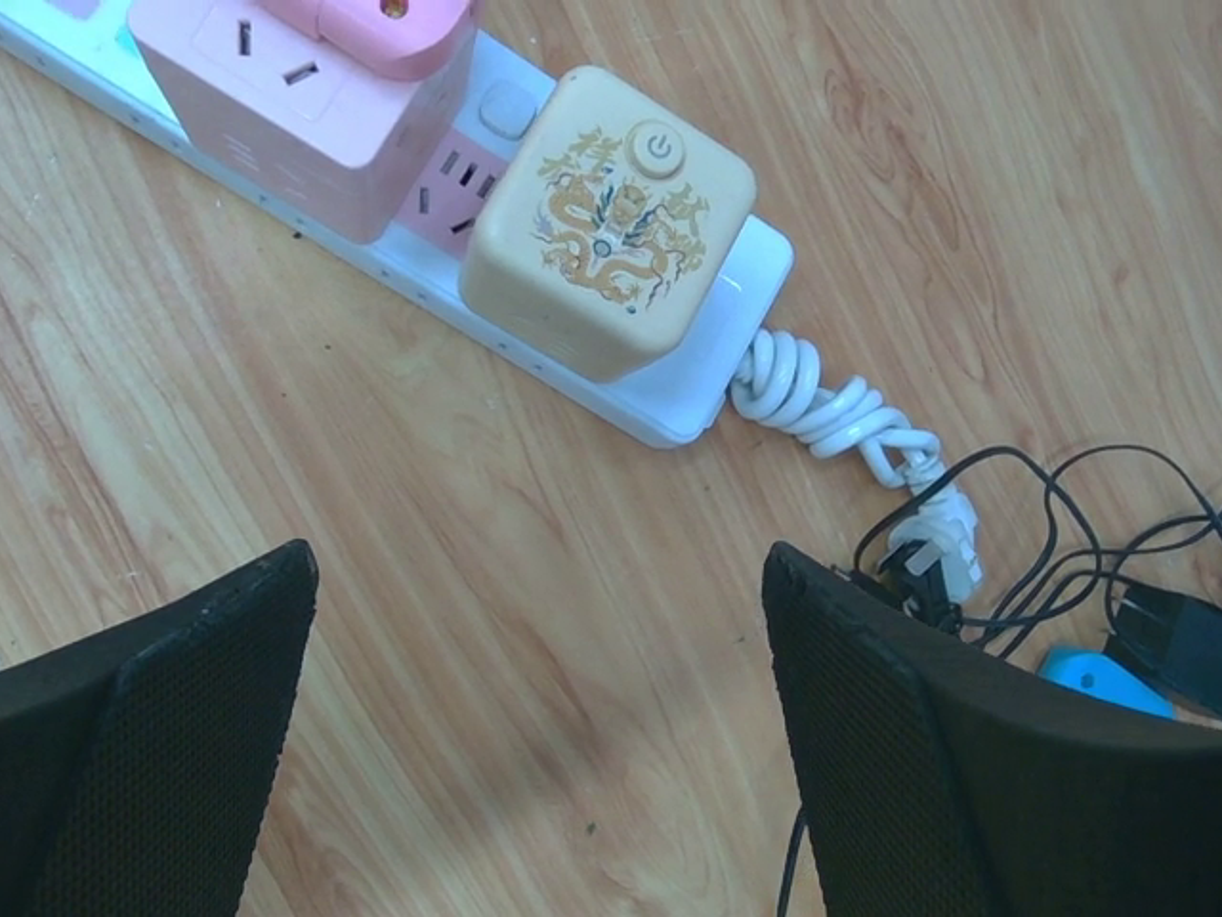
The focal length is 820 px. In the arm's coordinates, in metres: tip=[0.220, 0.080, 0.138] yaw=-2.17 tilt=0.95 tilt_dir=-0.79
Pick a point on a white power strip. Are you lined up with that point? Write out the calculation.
White power strip: at (657, 402)
Going straight down, the gripper lands at: (452, 535)
Gap right in the image: about 0.060 m
Gap up in the image: about 0.042 m
Image right, in the arm's axes = (cos(yaw), sin(yaw)) = (cos(-2.17), sin(-2.17)) = (-0.564, -0.826)
Image up, in the arm's axes = (-sin(yaw), cos(yaw)) = (0.826, -0.564)
Move = gap right * image right + gap up * image up = 0.060 * (-0.564, -0.826) + 0.042 * (0.826, -0.564) = (0.001, -0.073) m
New position = tip + move = (0.220, 0.080) + (0.001, -0.073) = (0.221, 0.007) m
Distance to move = sqrt(0.001^2 + (-0.073)^2) = 0.073 m
Lined up (within 0.02 m)? 0.073 >= 0.02, so no
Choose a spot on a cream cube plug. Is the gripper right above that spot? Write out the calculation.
Cream cube plug: at (625, 195)
Going straight down, the gripper lands at: (452, 535)
Gap right in the image: about 0.029 m
Gap up in the image: about 0.083 m
Image right, in the arm's axes = (cos(yaw), sin(yaw)) = (cos(-2.17), sin(-2.17)) = (-0.564, -0.826)
Image up, in the arm's axes = (-sin(yaw), cos(yaw)) = (0.826, -0.564)
Move = gap right * image right + gap up * image up = 0.029 * (-0.564, -0.826) + 0.083 * (0.826, -0.564) = (0.052, -0.071) m
New position = tip + move = (0.220, 0.080) + (0.052, -0.071) = (0.272, 0.009) m
Distance to move = sqrt(0.052^2 + (-0.071)^2) = 0.088 m
Lined up (within 0.02 m)? 0.088 >= 0.02, so no
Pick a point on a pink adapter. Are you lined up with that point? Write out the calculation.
Pink adapter: at (325, 128)
Going straight down, the gripper lands at: (452, 535)
Gap right in the image: about -0.040 m
Gap up in the image: about 0.092 m
Image right, in the arm's axes = (cos(yaw), sin(yaw)) = (cos(-2.17), sin(-2.17)) = (-0.564, -0.826)
Image up, in the arm's axes = (-sin(yaw), cos(yaw)) = (0.826, -0.564)
Move = gap right * image right + gap up * image up = -0.040 * (-0.564, -0.826) + 0.092 * (0.826, -0.564) = (0.099, -0.019) m
New position = tip + move = (0.220, 0.080) + (0.099, -0.019) = (0.319, 0.061) m
Distance to move = sqrt(0.099^2 + (-0.019)^2) = 0.101 m
Lined up (within 0.02 m)? 0.101 >= 0.02, so no
